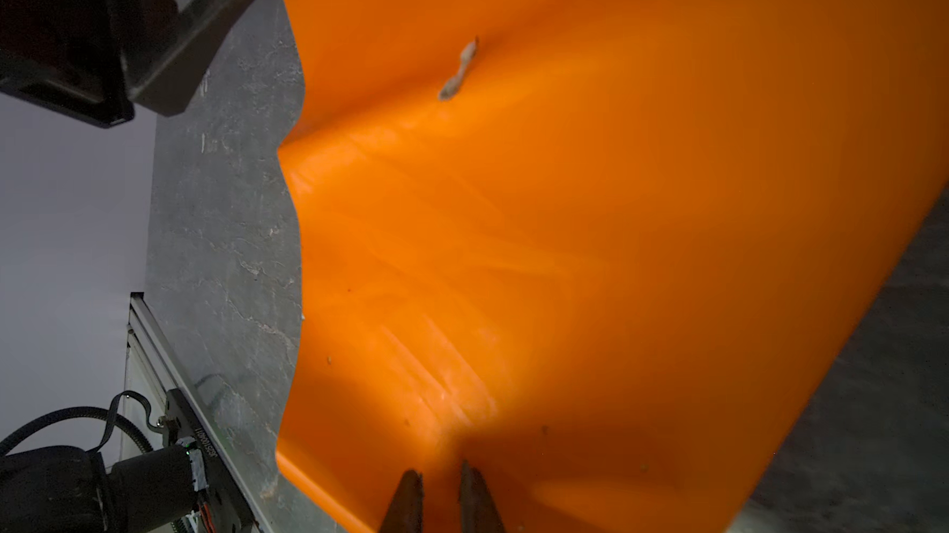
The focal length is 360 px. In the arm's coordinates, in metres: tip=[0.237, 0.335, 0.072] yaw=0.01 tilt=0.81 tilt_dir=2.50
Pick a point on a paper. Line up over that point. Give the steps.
Paper: pixel (587, 253)
Going straight down, the gripper lands at: (438, 488)
Offset right in the picture ≈ 0.035 m
Offset up in the picture ≈ 0.058 m
Picture right, in the arm's axes = (cos(yaw), sin(yaw)) = (cos(0.01), sin(0.01)) = (1.000, 0.010)
Picture up, in the arm's axes = (-sin(yaw), cos(yaw)) = (-0.010, 1.000)
Move = offset right * picture right + offset up * picture up = 0.035 * (1.000, 0.010) + 0.058 * (-0.010, 1.000) = (0.034, 0.058) m
New position = tip + move = (0.237, 0.335) + (0.034, 0.058) = (0.271, 0.393) m
Length of the move = sqrt(0.034^2 + 0.058^2) = 0.067 m
Lined up before moving (within 0.02 m)? 0.067 >= 0.02, so no
